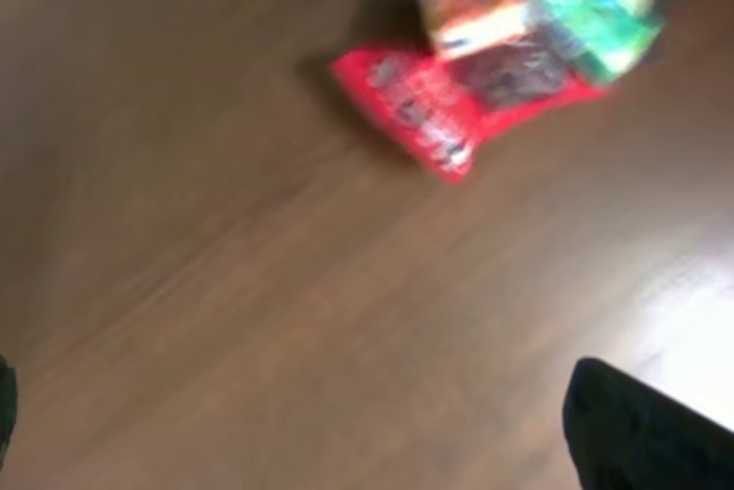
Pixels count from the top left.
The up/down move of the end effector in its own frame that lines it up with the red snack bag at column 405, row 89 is 3.9 cm down.
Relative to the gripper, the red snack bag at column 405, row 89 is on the right.
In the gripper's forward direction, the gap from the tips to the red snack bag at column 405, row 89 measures 30.6 cm.
